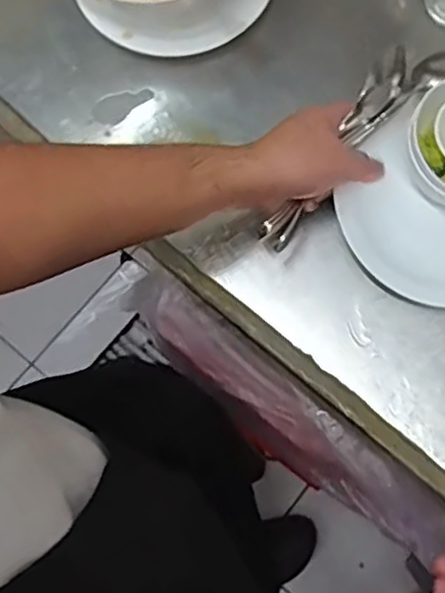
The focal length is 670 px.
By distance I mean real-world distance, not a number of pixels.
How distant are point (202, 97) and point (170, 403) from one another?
1.721ft

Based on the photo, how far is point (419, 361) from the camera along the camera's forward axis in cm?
55.5

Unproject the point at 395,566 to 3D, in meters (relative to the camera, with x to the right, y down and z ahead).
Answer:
(0.340, 0.517, 1.326)

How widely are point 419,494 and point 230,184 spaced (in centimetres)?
49.6

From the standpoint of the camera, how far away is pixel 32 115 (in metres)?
0.639

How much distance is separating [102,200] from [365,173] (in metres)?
0.216

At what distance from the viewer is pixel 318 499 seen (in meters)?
1.386

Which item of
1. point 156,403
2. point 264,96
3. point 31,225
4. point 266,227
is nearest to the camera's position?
point 31,225

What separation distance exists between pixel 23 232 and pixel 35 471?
0.716 ft

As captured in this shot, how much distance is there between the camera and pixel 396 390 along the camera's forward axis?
55.1 centimetres

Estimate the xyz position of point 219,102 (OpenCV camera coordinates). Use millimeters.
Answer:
(-1, -199, 678)

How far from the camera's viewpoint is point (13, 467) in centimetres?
24.1

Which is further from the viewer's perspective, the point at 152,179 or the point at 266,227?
the point at 266,227

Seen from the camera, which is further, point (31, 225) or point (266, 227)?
point (266, 227)

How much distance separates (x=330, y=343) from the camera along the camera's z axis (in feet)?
1.855

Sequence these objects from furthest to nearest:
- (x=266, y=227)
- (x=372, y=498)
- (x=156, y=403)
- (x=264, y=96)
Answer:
1. (x=156, y=403)
2. (x=372, y=498)
3. (x=264, y=96)
4. (x=266, y=227)

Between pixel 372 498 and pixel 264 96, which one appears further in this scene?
pixel 372 498

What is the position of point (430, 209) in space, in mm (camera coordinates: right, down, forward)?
(179, -75, 553)

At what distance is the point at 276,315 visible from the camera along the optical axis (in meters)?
0.578

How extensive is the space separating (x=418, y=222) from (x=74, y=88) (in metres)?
0.341

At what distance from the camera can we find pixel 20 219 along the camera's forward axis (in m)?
0.431

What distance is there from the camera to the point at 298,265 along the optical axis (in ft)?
1.933

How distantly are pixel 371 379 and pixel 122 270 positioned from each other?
3.345ft
